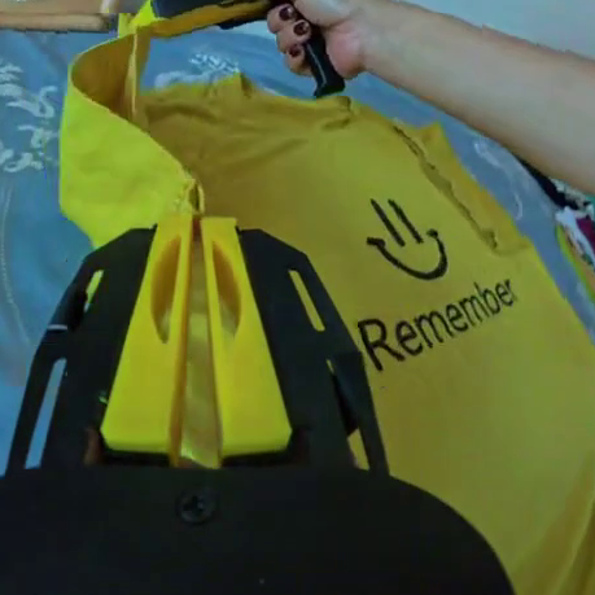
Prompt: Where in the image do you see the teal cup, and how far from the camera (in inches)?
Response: not in frame

Prompt: Where in the image can you see the yellow short-sleeve shirt?
Response: <412, 324>

Prompt: Please tell me the depth of the point at <441, 208> as seen from the camera. (in inches) Digits only.
Response: 29.8

